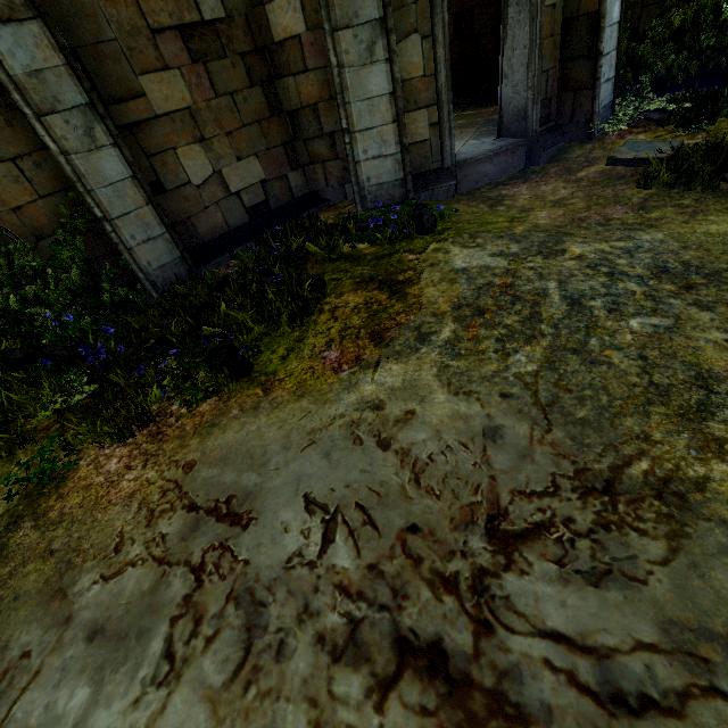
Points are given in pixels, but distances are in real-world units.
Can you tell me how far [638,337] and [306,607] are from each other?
315 cm

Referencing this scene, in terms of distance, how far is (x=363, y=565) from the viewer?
210cm

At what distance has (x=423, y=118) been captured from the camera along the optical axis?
622 centimetres

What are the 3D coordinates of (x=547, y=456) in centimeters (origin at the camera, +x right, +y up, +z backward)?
(119, -60, -235)

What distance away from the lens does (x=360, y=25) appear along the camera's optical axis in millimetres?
4988

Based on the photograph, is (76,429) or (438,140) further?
(438,140)

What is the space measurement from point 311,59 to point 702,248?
604cm

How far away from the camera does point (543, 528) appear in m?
2.06

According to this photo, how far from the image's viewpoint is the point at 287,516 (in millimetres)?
2418

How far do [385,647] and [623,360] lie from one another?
102 inches

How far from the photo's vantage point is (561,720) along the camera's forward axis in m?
1.51

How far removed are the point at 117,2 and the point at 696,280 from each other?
7.36 metres

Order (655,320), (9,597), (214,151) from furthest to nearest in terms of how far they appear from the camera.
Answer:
(214,151) > (655,320) > (9,597)

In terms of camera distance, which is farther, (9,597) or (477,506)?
(9,597)

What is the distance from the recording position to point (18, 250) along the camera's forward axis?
4.43 m

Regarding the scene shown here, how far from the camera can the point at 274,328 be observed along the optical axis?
411 centimetres

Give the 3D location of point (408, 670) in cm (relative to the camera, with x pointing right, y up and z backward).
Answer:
(21, -145, -172)

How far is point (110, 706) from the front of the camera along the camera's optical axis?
1.85m

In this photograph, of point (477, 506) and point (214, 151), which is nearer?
point (477, 506)

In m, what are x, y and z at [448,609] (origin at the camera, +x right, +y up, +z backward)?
(0.43, -1.26, -1.87)

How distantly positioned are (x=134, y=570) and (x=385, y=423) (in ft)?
6.31

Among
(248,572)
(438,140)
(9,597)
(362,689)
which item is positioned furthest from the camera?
(438,140)

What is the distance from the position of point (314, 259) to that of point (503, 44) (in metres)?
5.42
